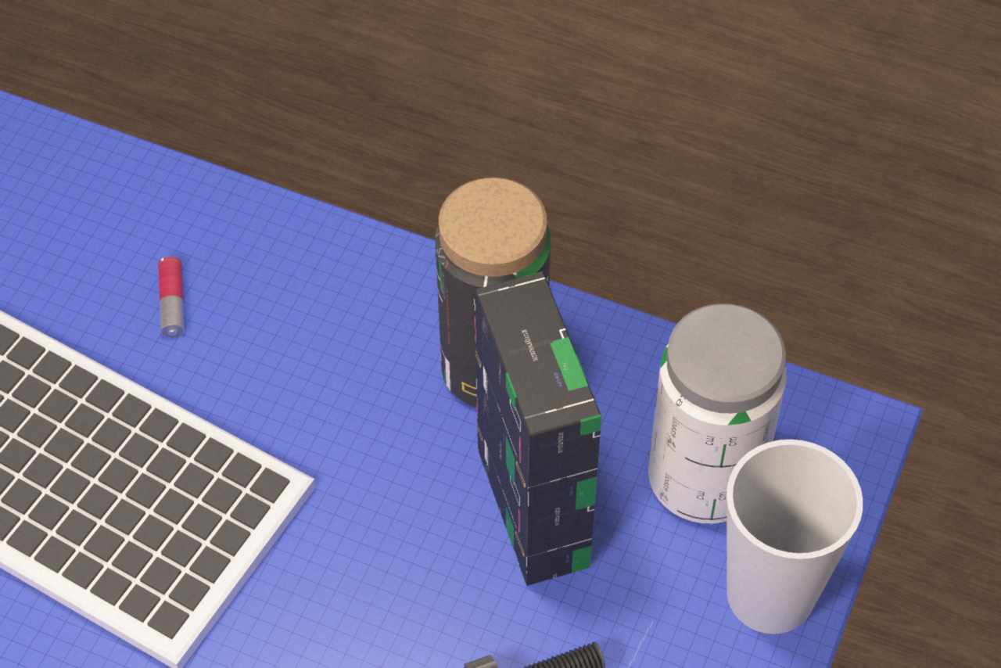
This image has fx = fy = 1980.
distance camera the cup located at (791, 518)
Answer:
Around 41.4 inches.
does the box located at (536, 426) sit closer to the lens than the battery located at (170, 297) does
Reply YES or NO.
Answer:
YES
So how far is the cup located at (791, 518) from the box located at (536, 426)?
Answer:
Roughly 7.2 inches.
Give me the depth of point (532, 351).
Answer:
Somewhere near 38.2 inches.
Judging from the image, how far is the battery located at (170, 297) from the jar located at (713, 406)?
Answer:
Best guess: 13.9 inches.
